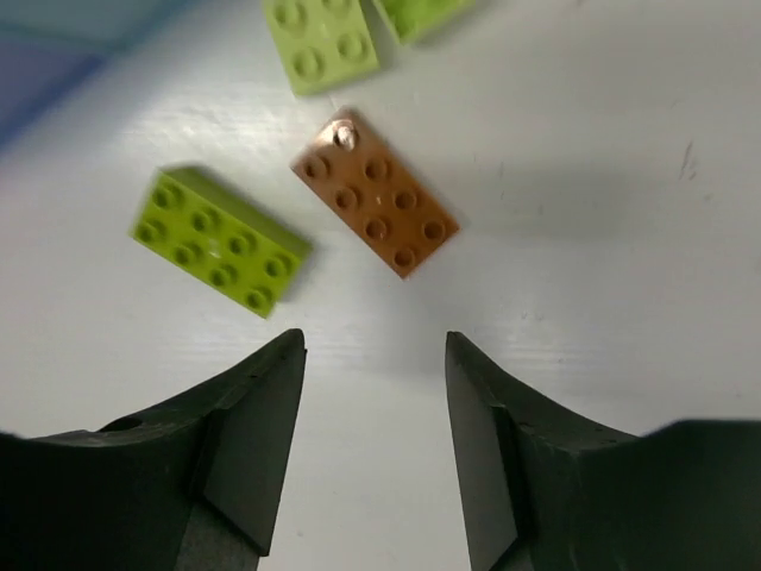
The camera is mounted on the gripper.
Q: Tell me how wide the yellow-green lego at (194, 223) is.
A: Roughly 3.7 centimeters.
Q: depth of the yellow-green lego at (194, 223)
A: The yellow-green lego at (194, 223) sits about 17.9 centimeters away.
